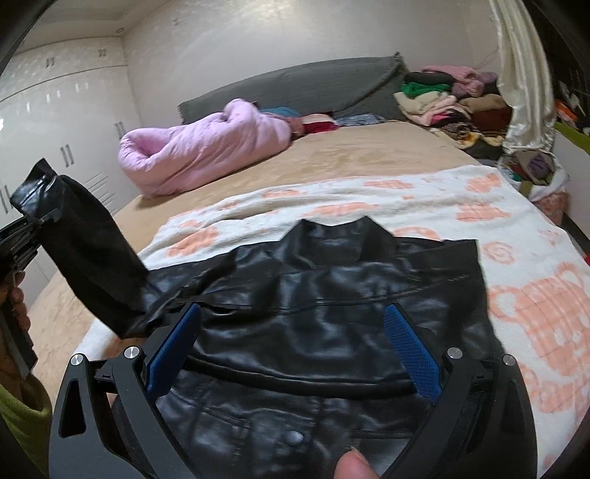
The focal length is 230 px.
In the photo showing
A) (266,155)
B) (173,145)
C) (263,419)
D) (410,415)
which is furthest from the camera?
(266,155)

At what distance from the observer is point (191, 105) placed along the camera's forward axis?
6.170ft

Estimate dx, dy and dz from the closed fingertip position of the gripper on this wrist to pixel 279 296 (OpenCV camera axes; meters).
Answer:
(-0.020, 0.039, 0.169)

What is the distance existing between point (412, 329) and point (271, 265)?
290mm

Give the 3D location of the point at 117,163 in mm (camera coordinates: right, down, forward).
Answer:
(-1993, -881, 1881)

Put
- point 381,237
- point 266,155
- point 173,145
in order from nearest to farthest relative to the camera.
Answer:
point 381,237 → point 173,145 → point 266,155

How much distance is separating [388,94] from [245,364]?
2109 mm

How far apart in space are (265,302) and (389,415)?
0.206 metres

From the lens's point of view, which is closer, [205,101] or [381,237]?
[381,237]

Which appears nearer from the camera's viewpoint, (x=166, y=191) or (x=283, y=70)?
(x=166, y=191)

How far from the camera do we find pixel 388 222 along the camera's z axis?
0.419 m

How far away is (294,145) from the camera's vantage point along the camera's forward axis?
1.262 metres

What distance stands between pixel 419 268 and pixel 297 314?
166 millimetres

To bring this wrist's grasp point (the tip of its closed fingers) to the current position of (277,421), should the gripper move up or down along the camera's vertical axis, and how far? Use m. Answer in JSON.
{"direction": "down", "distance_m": 0.138}

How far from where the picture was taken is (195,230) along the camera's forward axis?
1.769ft

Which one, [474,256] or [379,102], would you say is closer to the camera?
[474,256]

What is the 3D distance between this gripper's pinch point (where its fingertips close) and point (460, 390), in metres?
0.100

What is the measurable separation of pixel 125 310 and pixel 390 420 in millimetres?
406

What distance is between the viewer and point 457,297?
20.7 centimetres

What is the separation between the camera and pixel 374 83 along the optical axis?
1513mm

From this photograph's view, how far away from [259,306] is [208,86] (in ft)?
8.146

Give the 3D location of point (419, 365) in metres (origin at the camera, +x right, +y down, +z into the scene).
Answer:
(0.048, 0.048, 0.067)

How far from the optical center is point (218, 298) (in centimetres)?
29.5

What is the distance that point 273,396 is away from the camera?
0.192 m

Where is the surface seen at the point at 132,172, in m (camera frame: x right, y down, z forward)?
(-0.774, -0.330, 0.854)

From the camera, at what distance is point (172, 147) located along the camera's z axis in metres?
0.862

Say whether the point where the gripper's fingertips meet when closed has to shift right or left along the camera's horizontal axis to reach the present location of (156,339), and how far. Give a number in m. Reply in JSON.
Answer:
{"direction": "left", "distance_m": 0.058}
